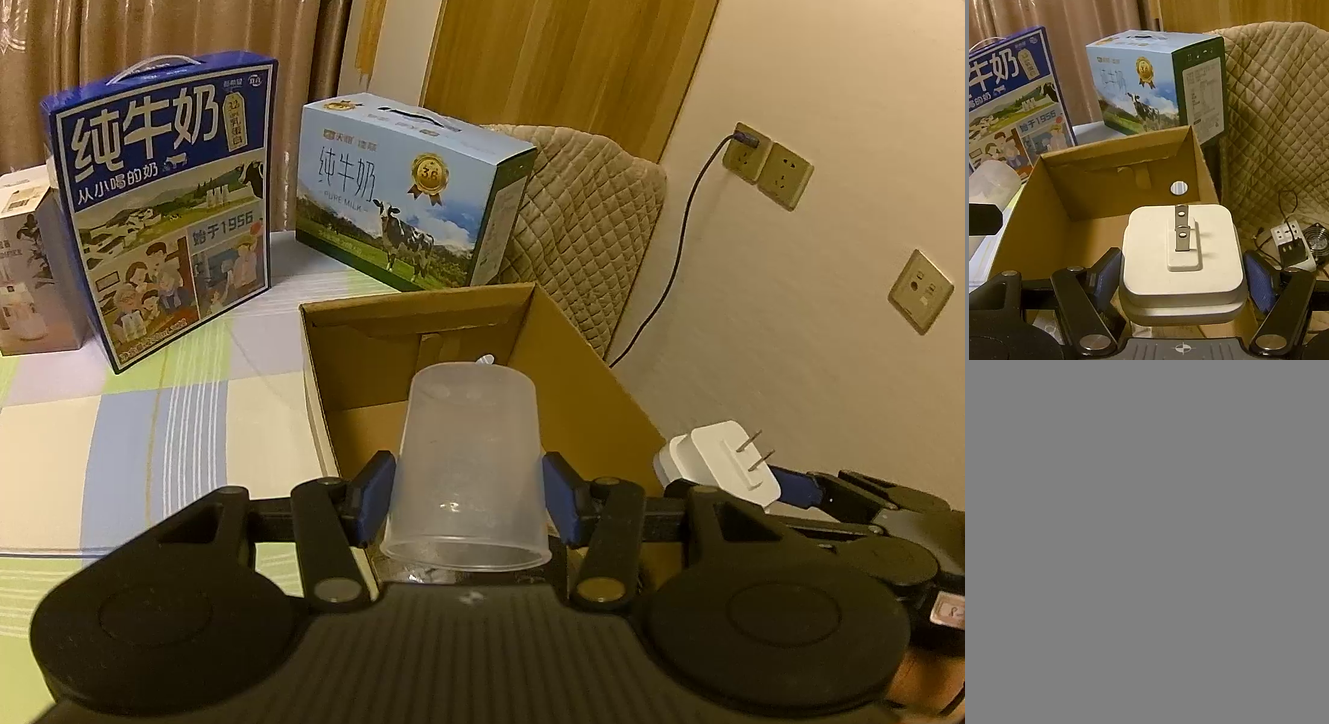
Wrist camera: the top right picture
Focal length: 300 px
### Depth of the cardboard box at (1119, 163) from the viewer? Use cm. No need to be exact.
40 centimeters.

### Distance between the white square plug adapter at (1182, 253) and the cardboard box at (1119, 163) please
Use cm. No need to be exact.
29 centimeters.

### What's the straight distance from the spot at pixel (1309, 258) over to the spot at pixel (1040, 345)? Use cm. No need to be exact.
69 centimeters.

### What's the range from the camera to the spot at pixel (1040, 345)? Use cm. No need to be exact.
5 centimeters.

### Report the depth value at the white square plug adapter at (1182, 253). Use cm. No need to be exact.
12 centimeters.

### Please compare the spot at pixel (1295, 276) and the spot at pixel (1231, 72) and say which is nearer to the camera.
The spot at pixel (1295, 276).

